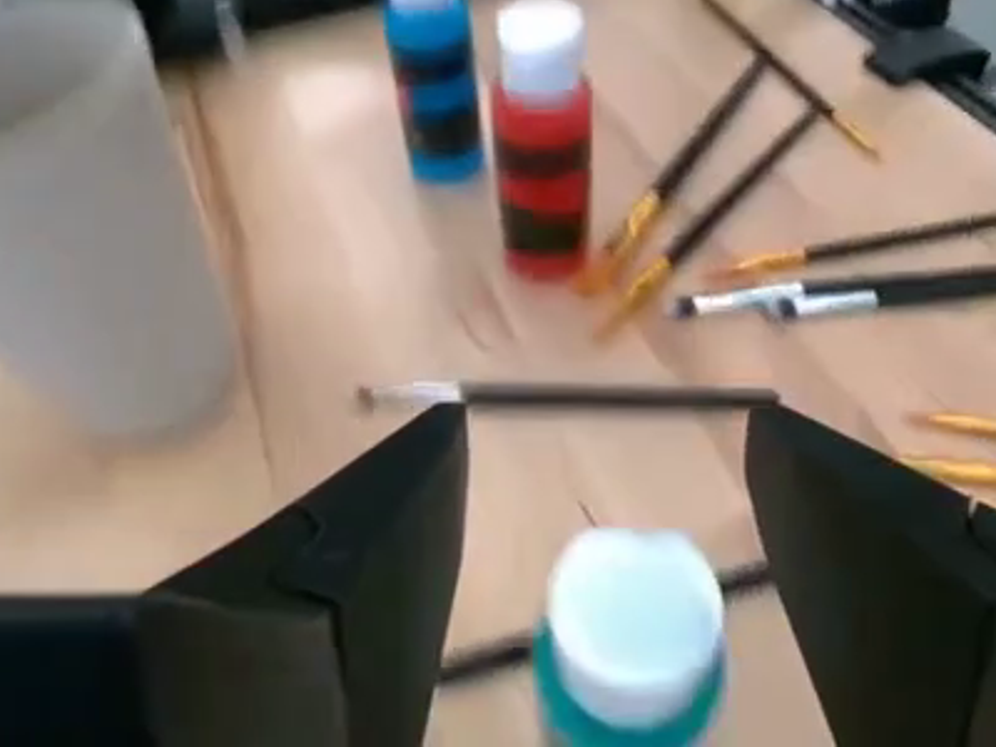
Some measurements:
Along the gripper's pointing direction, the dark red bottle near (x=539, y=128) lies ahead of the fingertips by 165 mm.
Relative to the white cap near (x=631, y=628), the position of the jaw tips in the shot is higher.
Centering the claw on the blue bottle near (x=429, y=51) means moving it 52 mm left and 42 mm up.
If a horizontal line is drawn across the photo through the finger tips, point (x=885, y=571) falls below it.
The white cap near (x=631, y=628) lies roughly 31 mm from the fingertips.
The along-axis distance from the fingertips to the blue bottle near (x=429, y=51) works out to 222 mm.
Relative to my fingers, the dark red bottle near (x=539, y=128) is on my left.
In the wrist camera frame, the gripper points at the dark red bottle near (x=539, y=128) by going up.
